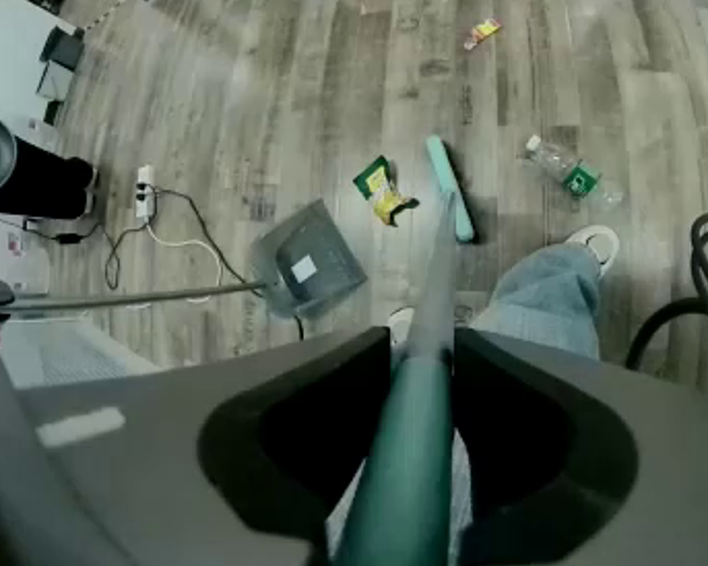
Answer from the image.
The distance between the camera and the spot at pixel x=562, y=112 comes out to 558 mm.
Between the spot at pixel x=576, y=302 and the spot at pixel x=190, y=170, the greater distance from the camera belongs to the spot at pixel x=190, y=170.
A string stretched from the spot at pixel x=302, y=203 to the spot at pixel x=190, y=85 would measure 813 mm.
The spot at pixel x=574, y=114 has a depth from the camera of 546 mm.
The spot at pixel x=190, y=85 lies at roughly 1107 mm from the camera.
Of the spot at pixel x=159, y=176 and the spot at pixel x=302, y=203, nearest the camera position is the spot at pixel x=302, y=203.
